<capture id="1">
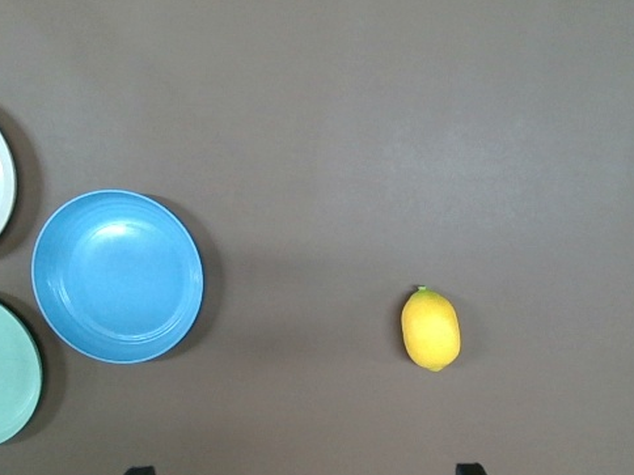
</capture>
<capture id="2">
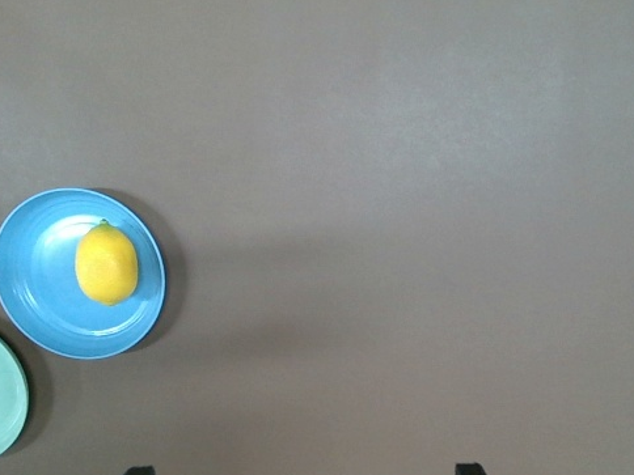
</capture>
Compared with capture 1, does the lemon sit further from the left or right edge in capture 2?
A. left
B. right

B

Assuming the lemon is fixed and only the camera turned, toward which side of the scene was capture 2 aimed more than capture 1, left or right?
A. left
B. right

B

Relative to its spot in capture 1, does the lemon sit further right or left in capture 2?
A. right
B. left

B

